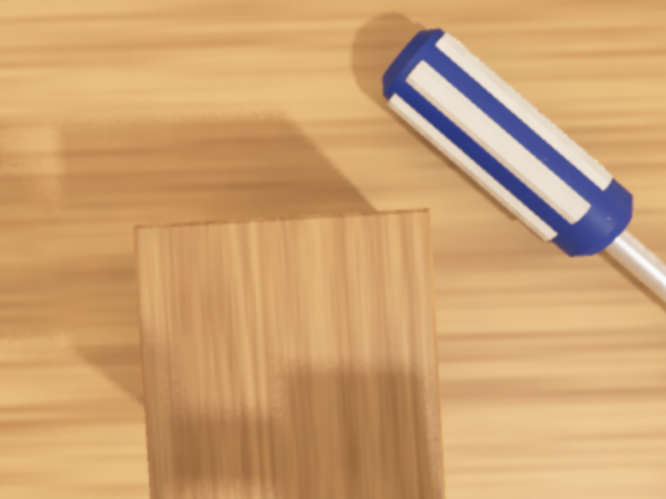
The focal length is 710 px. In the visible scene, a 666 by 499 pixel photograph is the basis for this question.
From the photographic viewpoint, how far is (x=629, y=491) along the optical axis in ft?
0.59

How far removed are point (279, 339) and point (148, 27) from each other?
9.4 centimetres

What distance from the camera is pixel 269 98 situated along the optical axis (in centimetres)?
17.5

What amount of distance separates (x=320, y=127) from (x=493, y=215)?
1.87 inches

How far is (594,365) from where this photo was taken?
0.586 feet

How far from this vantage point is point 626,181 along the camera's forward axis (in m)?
0.18

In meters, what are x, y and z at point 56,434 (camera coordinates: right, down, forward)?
(-0.068, 0.046, 0.171)

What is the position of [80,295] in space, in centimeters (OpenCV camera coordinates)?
(-6.2, 1.1, 17.2)

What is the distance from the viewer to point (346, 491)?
4.84 inches

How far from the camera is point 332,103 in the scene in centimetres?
17.6

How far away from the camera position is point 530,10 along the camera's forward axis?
17.9cm

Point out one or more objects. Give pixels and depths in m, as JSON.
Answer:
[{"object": "cube", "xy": [290, 363], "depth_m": 0.123}, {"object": "screwdriver", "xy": [546, 179], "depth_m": 0.157}]

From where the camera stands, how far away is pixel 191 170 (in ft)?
0.57
